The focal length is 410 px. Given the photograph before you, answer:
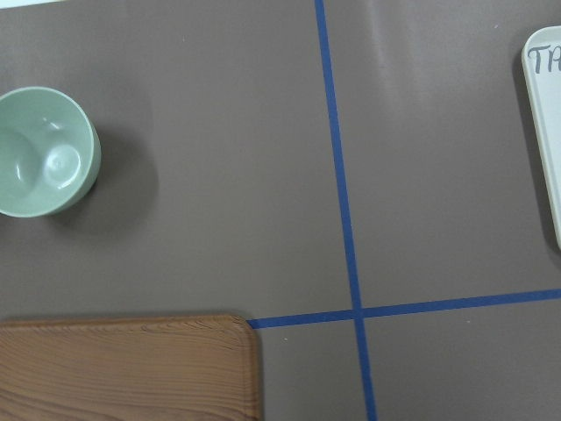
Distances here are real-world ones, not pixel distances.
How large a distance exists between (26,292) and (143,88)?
0.264 m

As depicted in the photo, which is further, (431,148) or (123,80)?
(123,80)

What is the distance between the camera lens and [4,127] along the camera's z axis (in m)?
0.439

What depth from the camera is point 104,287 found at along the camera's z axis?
447 mm

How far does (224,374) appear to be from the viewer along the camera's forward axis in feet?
1.362

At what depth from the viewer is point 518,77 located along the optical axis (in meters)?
0.456

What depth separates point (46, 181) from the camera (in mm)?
457

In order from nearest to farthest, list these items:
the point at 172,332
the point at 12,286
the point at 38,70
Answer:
the point at 172,332, the point at 12,286, the point at 38,70

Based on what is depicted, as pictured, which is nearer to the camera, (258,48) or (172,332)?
(172,332)

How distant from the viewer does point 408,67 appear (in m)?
0.464

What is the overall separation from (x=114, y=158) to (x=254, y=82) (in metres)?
0.183

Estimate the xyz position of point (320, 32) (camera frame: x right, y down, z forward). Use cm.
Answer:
(4.6, -21.1, 47.6)

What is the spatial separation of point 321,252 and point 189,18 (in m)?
0.317

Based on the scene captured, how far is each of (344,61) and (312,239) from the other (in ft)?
0.681

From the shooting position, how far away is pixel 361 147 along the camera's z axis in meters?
0.455

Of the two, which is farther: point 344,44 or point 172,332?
point 344,44

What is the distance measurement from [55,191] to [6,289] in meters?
0.122

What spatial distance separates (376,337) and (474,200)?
18.1 centimetres

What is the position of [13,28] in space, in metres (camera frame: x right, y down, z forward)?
(-0.327, -0.226, 0.495)

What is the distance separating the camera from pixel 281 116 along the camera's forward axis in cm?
46.4

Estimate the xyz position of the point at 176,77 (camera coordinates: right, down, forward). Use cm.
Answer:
(-12.2, -15.8, 47.7)

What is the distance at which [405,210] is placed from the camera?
17.43 inches

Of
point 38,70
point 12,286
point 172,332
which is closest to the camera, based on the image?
point 172,332
